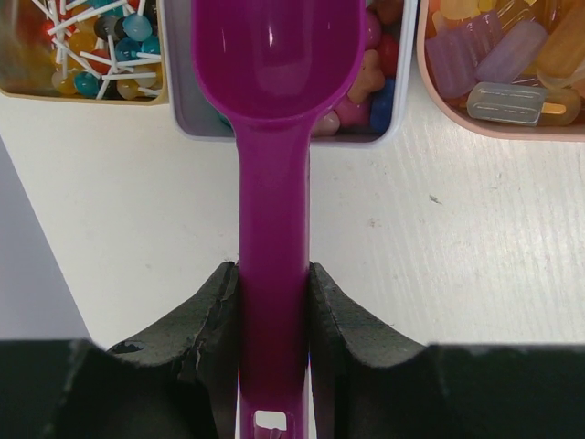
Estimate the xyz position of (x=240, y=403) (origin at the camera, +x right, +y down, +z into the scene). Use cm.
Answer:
(-1.6, 5.7, 12.1)

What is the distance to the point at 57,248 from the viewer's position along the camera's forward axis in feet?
1.031

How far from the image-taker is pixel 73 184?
0.940 ft

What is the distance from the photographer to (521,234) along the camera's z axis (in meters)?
0.204

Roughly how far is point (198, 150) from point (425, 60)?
144 millimetres

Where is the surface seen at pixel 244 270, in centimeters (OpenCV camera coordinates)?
(-1.5, 1.6, 12.3)

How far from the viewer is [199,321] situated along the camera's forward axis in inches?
3.44

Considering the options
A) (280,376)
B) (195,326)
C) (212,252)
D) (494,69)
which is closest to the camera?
(195,326)

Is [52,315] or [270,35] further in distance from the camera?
[52,315]

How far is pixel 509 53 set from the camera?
16.2cm

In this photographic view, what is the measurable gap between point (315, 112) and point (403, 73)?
1.89 inches

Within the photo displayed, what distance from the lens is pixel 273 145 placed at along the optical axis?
0.118 metres

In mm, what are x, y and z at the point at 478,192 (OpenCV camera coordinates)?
(94, -14, 204)

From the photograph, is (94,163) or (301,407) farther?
(94,163)

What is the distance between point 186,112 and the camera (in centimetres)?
18.1

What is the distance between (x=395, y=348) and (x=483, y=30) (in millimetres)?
150

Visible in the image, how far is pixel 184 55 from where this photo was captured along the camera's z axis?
0.177 meters

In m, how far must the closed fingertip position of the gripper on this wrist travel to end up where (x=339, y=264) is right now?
0.099

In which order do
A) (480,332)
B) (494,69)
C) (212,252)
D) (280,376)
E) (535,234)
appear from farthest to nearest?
(212,252) → (480,332) → (535,234) → (494,69) → (280,376)

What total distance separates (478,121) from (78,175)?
0.852 ft

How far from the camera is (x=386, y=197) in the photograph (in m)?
0.219

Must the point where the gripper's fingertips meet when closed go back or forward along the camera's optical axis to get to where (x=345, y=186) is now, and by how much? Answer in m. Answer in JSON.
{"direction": "forward", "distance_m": 0.075}

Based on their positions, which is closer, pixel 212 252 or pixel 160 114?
pixel 160 114

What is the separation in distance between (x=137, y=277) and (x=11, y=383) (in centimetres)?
28.4

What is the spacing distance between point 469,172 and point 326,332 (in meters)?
0.152

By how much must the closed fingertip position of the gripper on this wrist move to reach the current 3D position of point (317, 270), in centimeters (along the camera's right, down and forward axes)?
(1.4, -0.4, -1.7)

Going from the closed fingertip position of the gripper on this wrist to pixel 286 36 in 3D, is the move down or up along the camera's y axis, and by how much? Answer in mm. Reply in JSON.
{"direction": "up", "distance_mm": 81}
